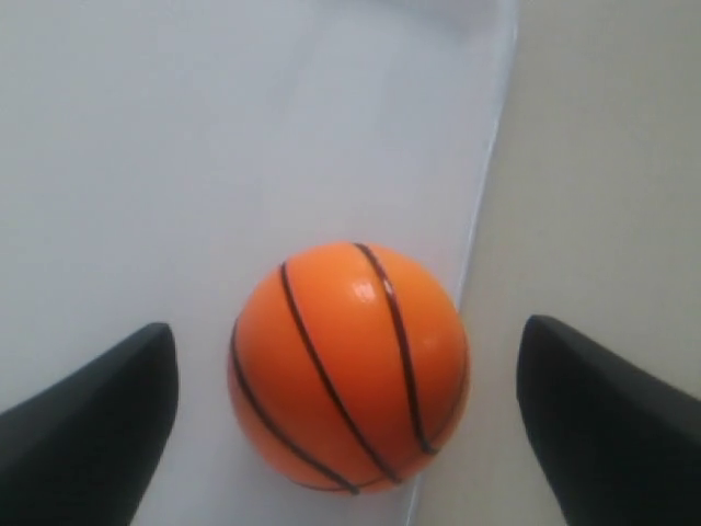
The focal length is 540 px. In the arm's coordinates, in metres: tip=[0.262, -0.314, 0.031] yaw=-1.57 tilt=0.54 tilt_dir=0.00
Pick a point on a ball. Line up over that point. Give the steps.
Ball: pixel (347, 367)
Spot straight below the gripper: (356, 382)
Gap right in the picture ≈ -0.002 m
Gap up in the picture ≈ 0.004 m
Picture right, in the arm's axes = (cos(yaw), sin(yaw)) = (cos(-1.57), sin(-1.57)) = (0.001, -1.000)
Picture up, in the arm's axes = (-sin(yaw), cos(yaw)) = (1.000, 0.001)
Move = gap right × picture right + gap up × picture up = -0.002 × (0.001, -1.000) + 0.004 × (1.000, 0.001) = (0.004, 0.002) m
Target = tip + move = (0.262, -0.314) + (0.004, 0.002) = (0.266, -0.312) m
Length of the move = √(0.004² + 0.002²) = 0.004 m
Lined up before moving (within 0.02 m)? 0.004 < 0.02, so yes
